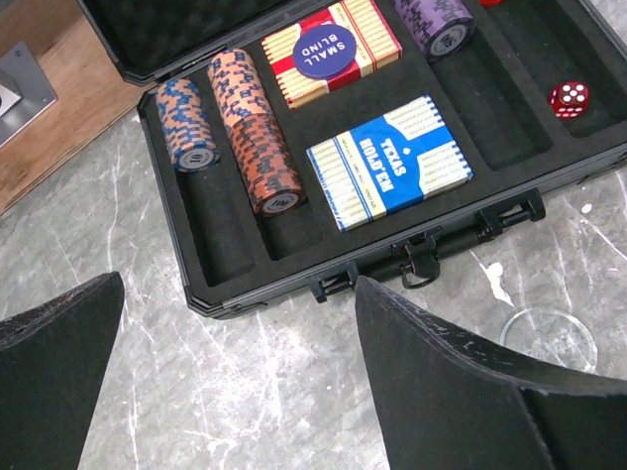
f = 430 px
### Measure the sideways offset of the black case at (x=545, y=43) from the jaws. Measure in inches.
8.5 inches right, roughly.

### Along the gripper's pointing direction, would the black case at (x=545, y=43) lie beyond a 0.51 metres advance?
no

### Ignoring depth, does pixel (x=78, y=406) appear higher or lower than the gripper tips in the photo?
Pixel (x=78, y=406) is lower in the photo.

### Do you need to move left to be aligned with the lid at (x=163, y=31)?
yes

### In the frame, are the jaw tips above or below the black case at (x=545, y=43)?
The jaw tips appear below the black case at (x=545, y=43) in the frame.

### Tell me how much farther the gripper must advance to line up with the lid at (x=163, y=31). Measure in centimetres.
29.3 centimetres or so.

